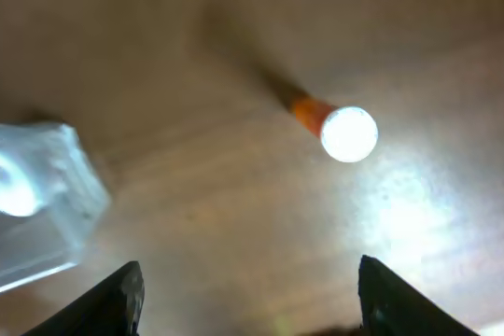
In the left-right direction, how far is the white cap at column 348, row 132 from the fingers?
2.7 in to the right
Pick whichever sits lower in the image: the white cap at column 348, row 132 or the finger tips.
the finger tips
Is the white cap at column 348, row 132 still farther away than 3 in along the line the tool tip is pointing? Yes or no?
yes
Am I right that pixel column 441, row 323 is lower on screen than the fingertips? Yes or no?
yes
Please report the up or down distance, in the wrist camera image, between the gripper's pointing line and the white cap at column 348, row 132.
0.5 in up
